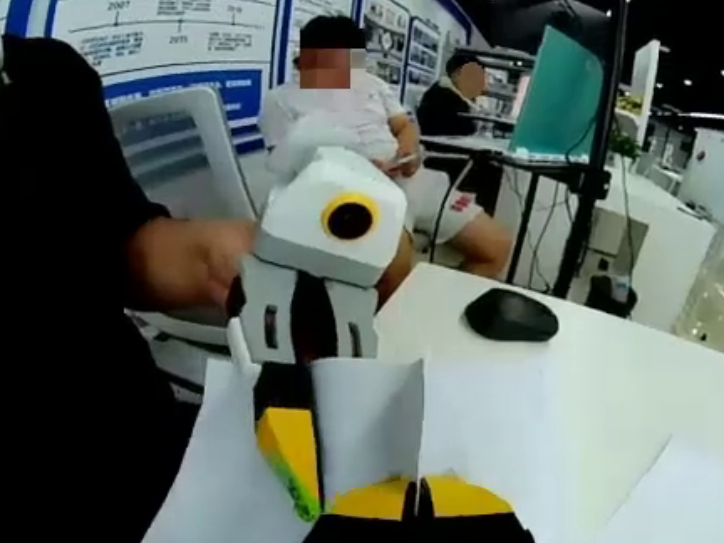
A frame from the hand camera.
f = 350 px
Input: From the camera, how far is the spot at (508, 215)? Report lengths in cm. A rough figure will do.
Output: The spot at (508, 215) sits about 164 cm away.
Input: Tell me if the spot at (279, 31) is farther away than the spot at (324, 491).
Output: yes
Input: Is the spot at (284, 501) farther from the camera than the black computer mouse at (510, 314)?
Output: no
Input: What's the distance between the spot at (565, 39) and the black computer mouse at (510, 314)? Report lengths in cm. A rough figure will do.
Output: My estimate is 51 cm.
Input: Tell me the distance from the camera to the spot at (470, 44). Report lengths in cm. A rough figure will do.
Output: Looks like 456 cm.
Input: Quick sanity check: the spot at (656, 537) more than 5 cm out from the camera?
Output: yes
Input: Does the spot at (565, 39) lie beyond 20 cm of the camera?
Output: yes
